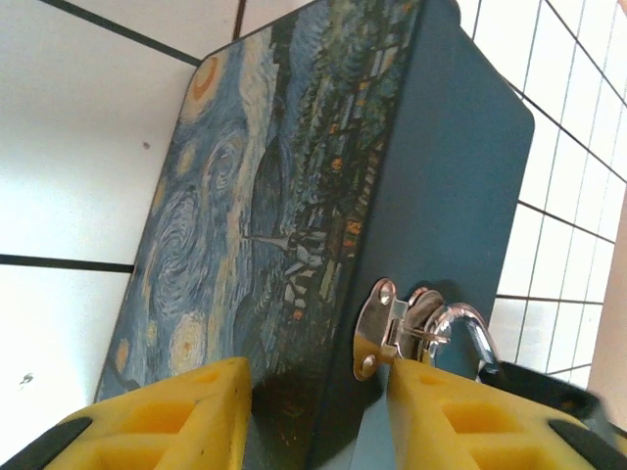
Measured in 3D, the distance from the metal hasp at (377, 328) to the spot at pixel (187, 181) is 10.0 centimeters.
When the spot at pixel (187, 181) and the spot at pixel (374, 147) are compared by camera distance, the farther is the spot at pixel (187, 181).
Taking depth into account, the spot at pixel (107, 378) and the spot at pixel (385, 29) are 17.3 centimeters apart.
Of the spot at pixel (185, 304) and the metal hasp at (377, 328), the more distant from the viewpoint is the spot at pixel (185, 304).
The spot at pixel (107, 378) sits 16.9 centimeters from the camera.
